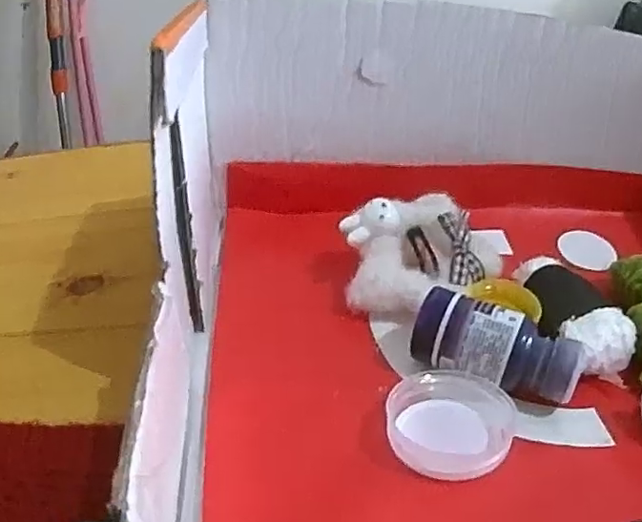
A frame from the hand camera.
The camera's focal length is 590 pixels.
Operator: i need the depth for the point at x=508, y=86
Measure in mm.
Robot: 265 millimetres, roughly.
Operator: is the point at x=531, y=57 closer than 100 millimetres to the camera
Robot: no
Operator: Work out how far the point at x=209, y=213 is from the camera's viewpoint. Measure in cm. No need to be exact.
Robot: Looks like 25 centimetres.
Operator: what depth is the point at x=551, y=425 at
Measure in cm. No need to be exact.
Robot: Close to 18 centimetres.
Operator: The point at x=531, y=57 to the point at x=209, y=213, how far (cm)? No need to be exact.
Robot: Roughly 17 centimetres.
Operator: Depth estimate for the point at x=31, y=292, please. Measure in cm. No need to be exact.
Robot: About 25 centimetres.
